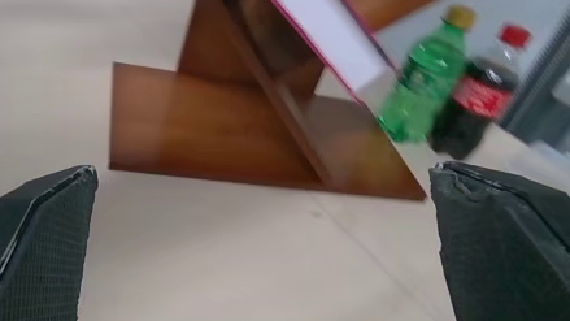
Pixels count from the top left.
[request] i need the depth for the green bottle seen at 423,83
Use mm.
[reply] about 528 mm
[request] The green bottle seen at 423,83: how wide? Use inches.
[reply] about 2.1 in
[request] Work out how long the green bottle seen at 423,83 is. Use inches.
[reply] about 6.1 in
